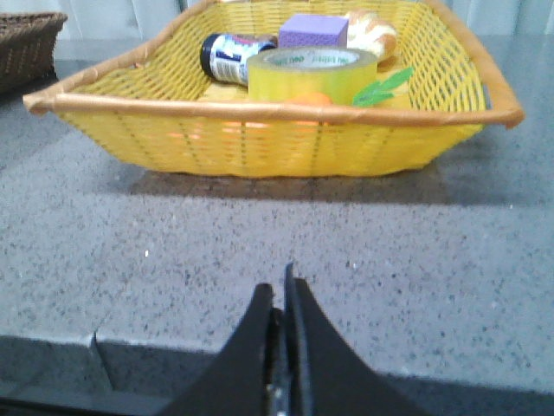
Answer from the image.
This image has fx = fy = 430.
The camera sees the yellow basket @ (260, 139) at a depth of 27.9 centimeters.
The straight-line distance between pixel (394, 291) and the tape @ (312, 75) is 18.3 centimeters.
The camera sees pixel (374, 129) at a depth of 26.3 centimeters.
